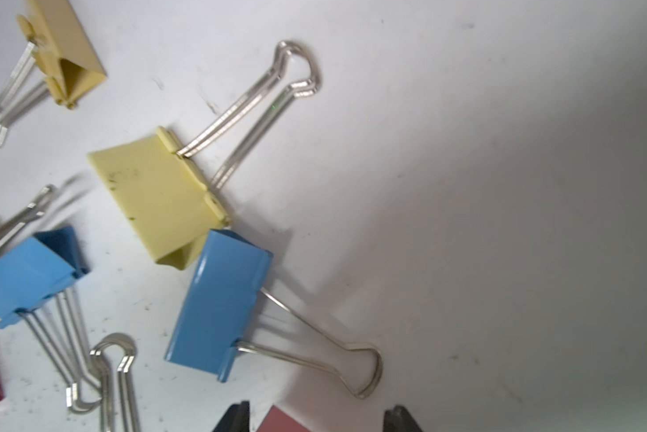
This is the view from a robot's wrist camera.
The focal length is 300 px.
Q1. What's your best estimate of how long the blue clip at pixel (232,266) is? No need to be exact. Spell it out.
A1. Five centimetres.

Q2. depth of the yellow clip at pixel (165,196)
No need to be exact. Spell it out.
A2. Twelve centimetres.

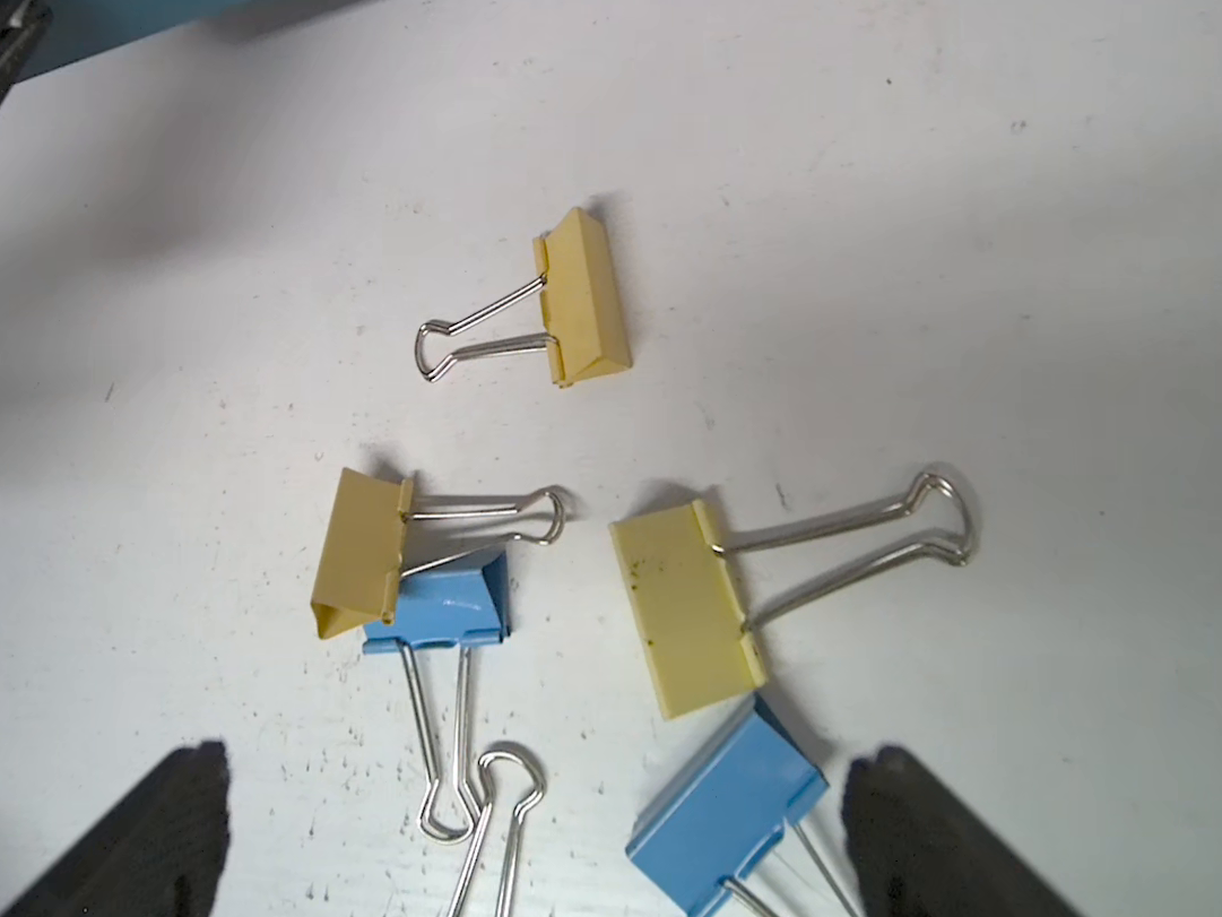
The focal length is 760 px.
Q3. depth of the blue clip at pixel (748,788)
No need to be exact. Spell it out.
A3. Twenty centimetres.

